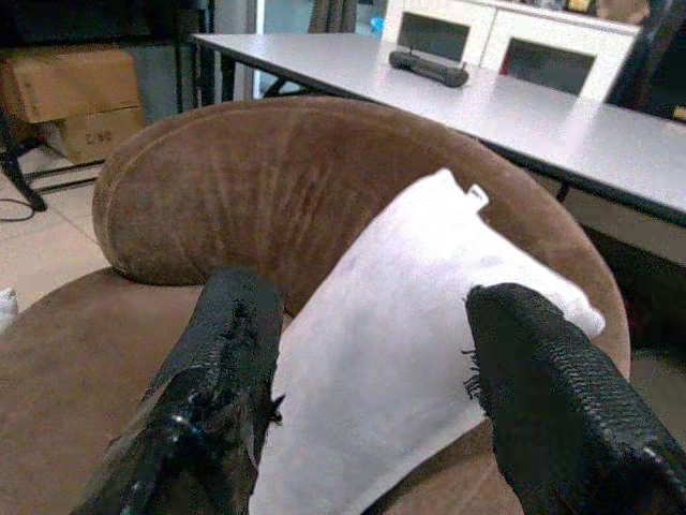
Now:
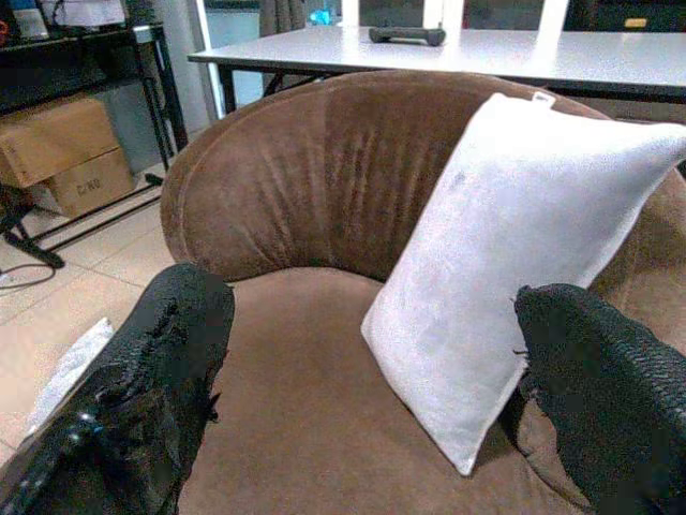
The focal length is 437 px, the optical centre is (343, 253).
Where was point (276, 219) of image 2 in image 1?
[212, 233]
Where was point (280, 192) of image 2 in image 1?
[222, 206]
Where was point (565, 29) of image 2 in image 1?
[608, 101]
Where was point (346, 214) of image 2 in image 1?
[284, 248]
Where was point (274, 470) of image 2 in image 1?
out of view
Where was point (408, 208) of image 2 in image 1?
hidden
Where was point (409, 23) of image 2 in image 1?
[449, 53]
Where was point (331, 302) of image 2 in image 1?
hidden
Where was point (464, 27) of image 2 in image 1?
[502, 73]
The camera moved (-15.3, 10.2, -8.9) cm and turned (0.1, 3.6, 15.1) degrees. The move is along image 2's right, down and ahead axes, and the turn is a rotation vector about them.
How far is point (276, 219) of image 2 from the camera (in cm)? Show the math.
In image 1: (212, 233)
Lens distortion: small
With the camera's turn undone = (212, 233) rotated by (-0.1, -3.6, -15.1) degrees = (181, 273)
Parallax in x = 181 - 276 = -95 px
Pixels from centre = 181 - 343 = -162 px
Depth = (focal length * move right - pixels from centre * move ahead) / parallax = (437 * (-15.3) - (-162) * (-8.9)) / (-95) = (-6686.1 - 1441.8) / (-95) = -8127.9 / (-95) = 85.6 cm
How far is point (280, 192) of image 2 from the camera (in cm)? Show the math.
In image 1: (222, 206)
Lens distortion: small
With the camera's turn undone = (222, 206) rotated by (-0.1, -3.6, -15.1) degrees = (184, 243)
Parallax in x = 184 - 280 = -96 px
Pixels from centre = 184 - 343 = -159 px
Depth = (focal length * move right - pixels from centre * move ahead) / parallax = (437 * (-15.3) - (-159) * (-8.9)) / (-96) = (-6686.1 - 1415.1) / (-96) = -8101.2 / (-96) = 84.4 cm
